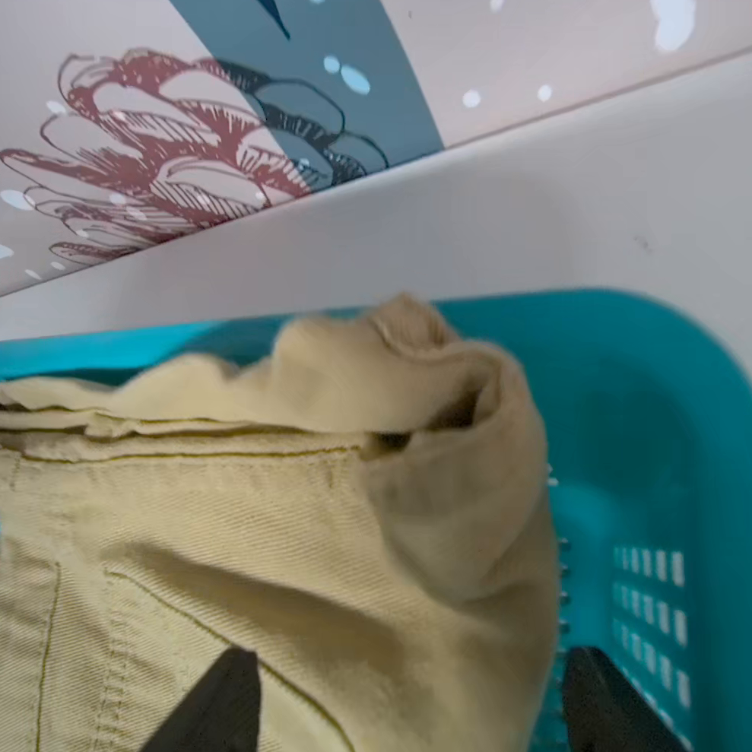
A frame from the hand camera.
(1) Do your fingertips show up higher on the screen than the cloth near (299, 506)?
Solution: No.
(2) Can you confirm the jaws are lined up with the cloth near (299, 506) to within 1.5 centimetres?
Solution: No.
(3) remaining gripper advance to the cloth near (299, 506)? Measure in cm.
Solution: Approx. 5.4 centimetres.
